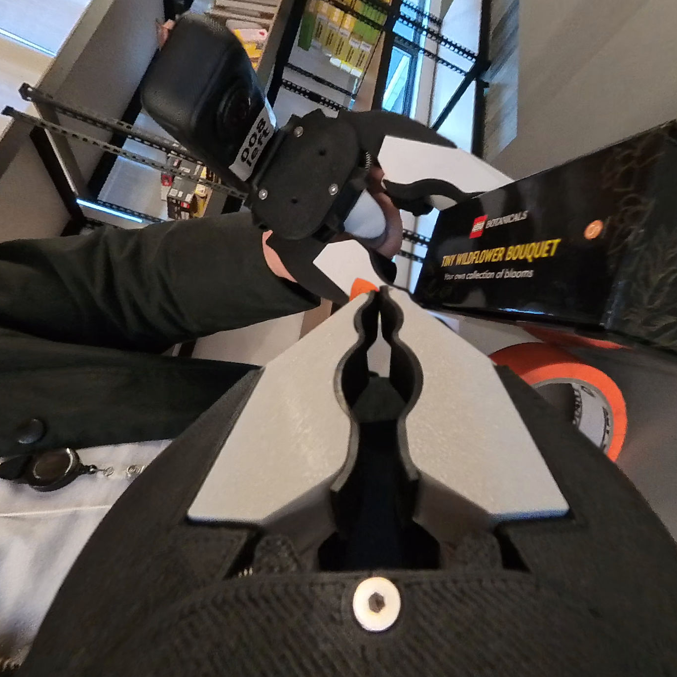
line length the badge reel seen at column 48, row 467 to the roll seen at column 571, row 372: 365 mm.
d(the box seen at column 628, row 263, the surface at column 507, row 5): 3038 mm.
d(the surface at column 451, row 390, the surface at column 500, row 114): 2382 mm.
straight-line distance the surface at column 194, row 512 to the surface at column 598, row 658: 59 mm.
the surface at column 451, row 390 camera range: 87 mm.
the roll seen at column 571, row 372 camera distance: 156 mm.
